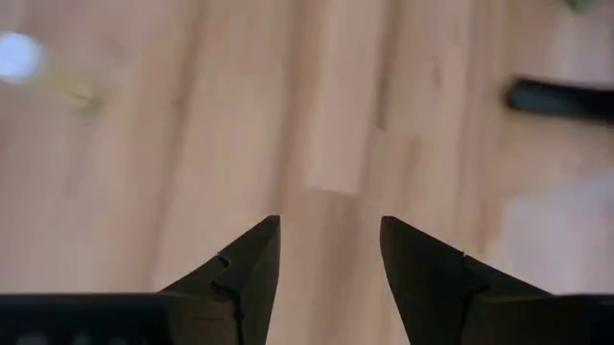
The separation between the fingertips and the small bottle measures 190 millimeters.
